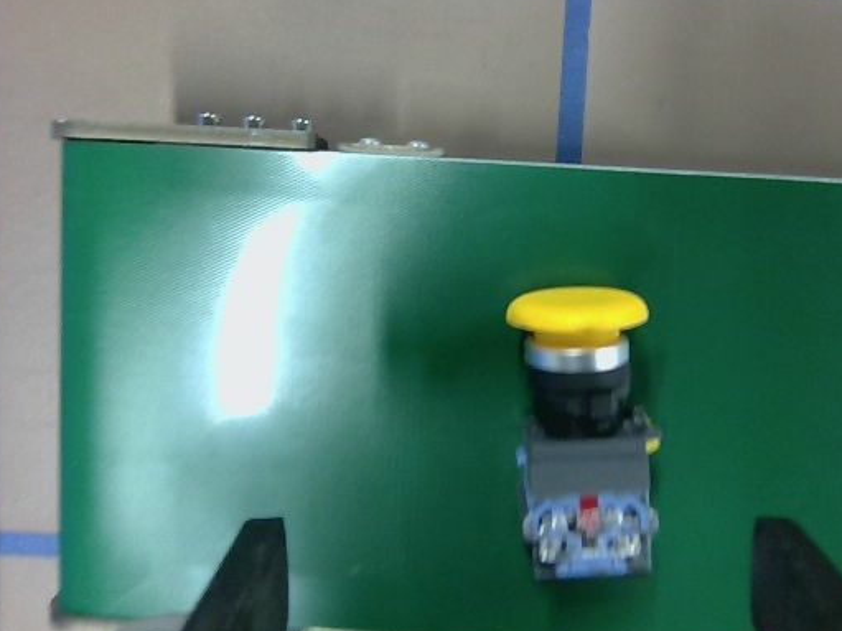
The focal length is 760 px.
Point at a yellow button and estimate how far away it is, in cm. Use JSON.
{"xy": [564, 315], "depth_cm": 21.8}
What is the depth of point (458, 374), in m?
0.23
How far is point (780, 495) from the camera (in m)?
0.24
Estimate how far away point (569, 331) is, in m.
0.22
